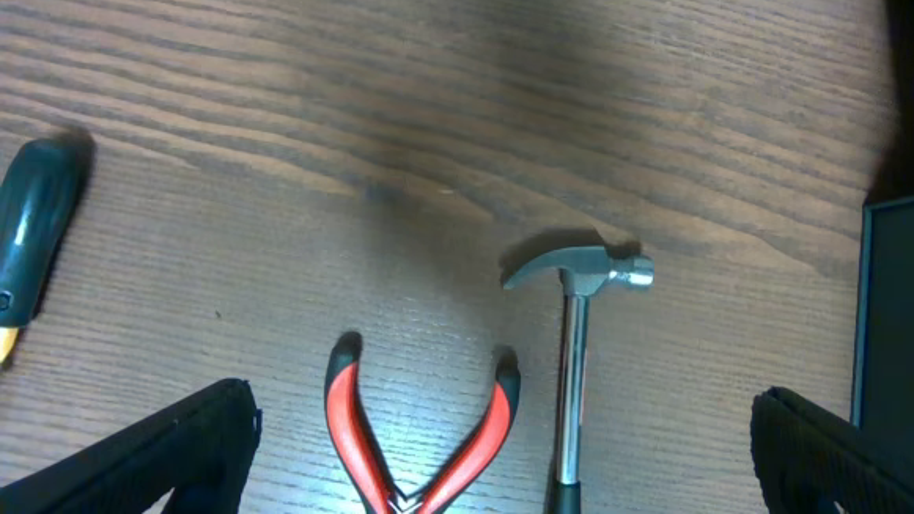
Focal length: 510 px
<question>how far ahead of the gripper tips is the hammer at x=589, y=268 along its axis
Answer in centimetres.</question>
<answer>12.7 centimetres.</answer>
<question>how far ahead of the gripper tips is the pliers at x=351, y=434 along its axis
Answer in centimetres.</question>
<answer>8.1 centimetres.</answer>
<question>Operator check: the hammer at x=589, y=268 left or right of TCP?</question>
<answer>Right.</answer>
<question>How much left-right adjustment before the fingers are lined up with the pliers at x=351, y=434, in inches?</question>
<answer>2.5 inches to the left.</answer>
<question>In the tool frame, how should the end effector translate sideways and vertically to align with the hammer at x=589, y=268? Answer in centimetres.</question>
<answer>3.7 centimetres to the right, then 4.3 centimetres down.</answer>
